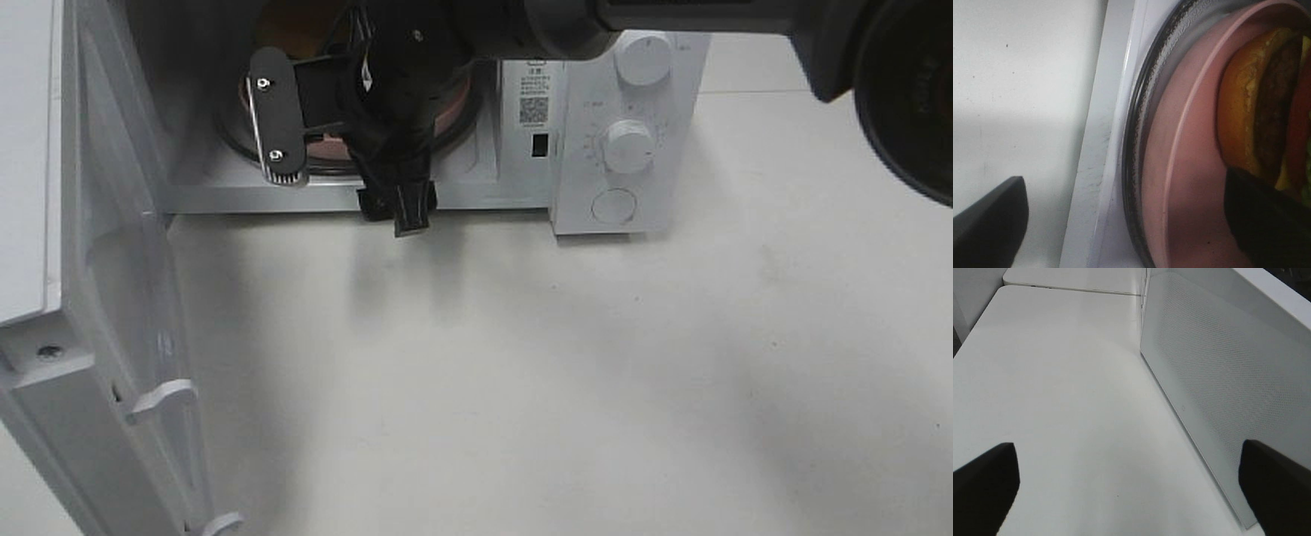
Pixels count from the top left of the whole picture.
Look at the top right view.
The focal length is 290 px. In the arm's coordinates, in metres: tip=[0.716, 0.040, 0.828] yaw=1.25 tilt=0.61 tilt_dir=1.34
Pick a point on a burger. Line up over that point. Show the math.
Burger: pixel (1254, 115)
Going straight down, the gripper lands at: (1045, 133)
Error right in the picture ≈ 0.106 m
Error up in the picture ≈ 0.012 m
Picture right, in the arm's axes = (cos(yaw), sin(yaw)) = (cos(1.25), sin(1.25)) = (0.315, 0.949)
Picture up, in the arm's axes = (-sin(yaw), cos(yaw)) = (-0.949, 0.315)
Move = error right · picture right + error up · picture up = 0.106 · (0.315, 0.949) + 0.012 · (-0.949, 0.315) = (0.022, 0.104) m
Target = tip + move = (0.716, 0.040) + (0.022, 0.104) = (0.738, 0.144) m
Distance to move = √(0.022² + 0.104²) = 0.106 m
Lined up before the move (within 0.02 m)? 0.106 ≥ 0.02, so no
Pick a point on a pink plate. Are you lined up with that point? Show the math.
Pink plate: pixel (1187, 162)
Going straight down, the gripper lands at: (1045, 133)
Error right in the picture ≈ 0.076 m
Error up in the picture ≈ -0.022 m
Picture right, in the arm's axes = (cos(yaw), sin(yaw)) = (cos(1.25), sin(1.25)) = (0.315, 0.949)
Picture up, in the arm's axes = (-sin(yaw), cos(yaw)) = (-0.949, 0.315)
Move = error right · picture right + error up · picture up = 0.076 · (0.315, 0.949) + (-0.022) · (-0.949, 0.315) = (0.045, 0.065) m
Target = tip + move = (0.716, 0.040) + (0.045, 0.065) = (0.761, 0.105) m
Distance to move = √(0.045² + 0.065²) = 0.079 m
Lined up (within 0.02 m)? 0.079 ≥ 0.02, so no
